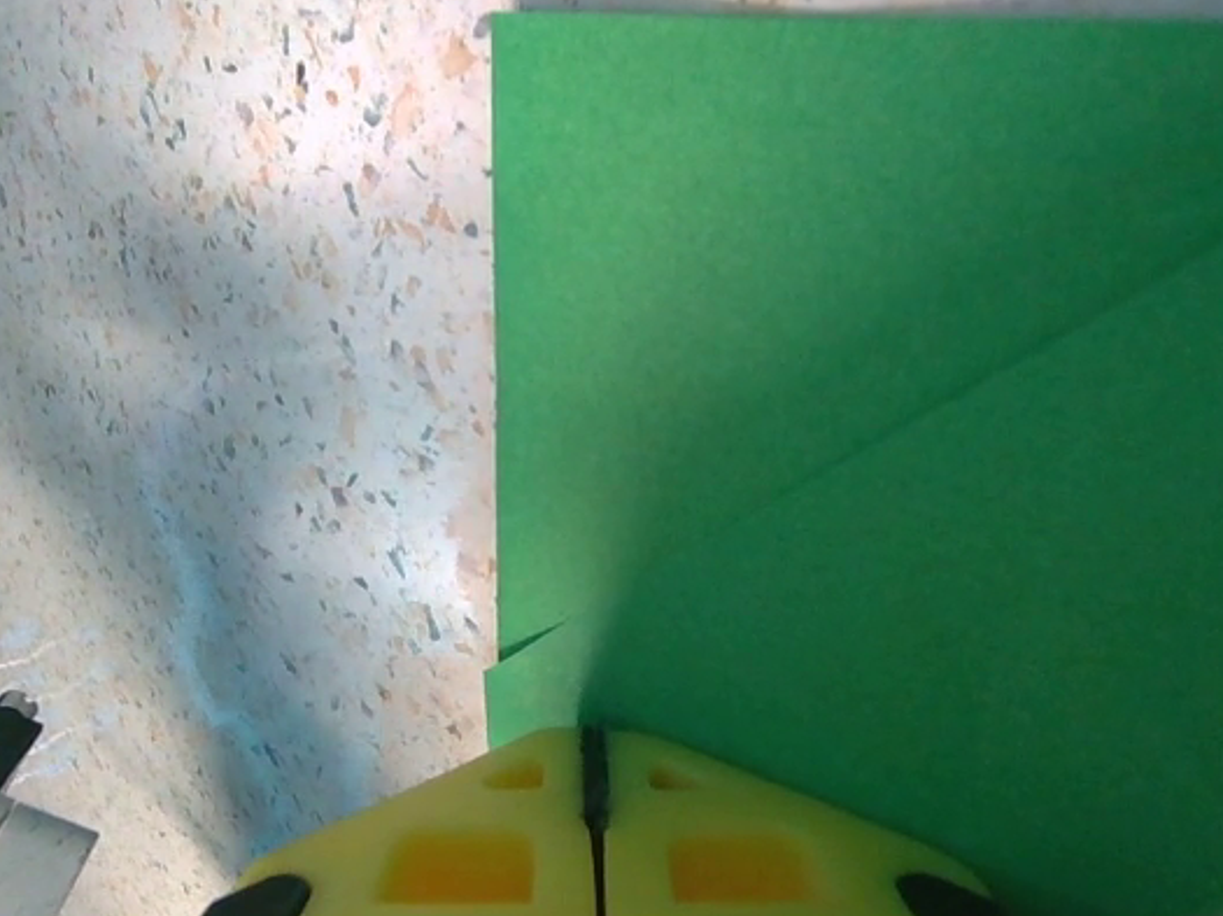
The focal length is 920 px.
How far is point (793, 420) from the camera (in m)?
0.066
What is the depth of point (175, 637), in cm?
17.7
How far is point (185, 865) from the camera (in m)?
0.219
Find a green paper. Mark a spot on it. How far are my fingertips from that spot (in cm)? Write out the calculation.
Where the fingertips would meet: pixel (601, 777), depth: about 9.3 cm
Green paper: pixel (914, 334), depth: about 5.8 cm
Ahead = object depth - fingertip depth = 5.8 - 9.3 = -3.5 cm
Right of the fingertips: about 2.0 cm
Down from the fingertips: about -4.1 cm
Distance = sqrt(ahead^2 + right^2 + down^2) = sqrt((-3.5)^2 + 2.0^2 + (-4.1)^2) = 5.7 cm
